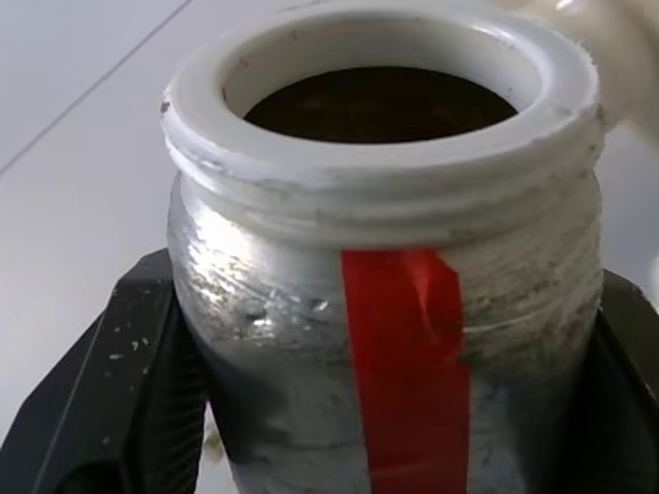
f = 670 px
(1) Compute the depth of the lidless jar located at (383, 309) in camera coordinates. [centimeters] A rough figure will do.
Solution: 6
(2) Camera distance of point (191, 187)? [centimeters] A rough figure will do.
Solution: 6
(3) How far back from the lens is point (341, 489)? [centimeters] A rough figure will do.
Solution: 7
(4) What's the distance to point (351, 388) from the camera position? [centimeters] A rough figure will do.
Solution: 6
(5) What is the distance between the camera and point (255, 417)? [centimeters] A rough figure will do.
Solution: 7
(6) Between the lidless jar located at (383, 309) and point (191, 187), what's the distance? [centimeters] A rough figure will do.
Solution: 2
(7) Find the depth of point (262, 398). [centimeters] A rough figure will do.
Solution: 7
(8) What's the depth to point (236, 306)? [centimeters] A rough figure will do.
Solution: 6
